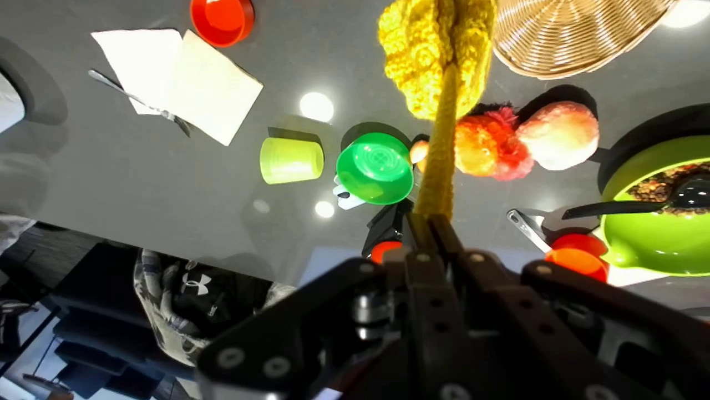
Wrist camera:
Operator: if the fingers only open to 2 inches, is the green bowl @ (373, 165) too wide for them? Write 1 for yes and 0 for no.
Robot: 1
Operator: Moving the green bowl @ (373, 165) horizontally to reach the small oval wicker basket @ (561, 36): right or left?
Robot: right
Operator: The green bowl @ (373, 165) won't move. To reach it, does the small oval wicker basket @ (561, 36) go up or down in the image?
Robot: down
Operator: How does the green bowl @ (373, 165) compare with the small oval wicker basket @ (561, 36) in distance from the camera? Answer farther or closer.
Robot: farther
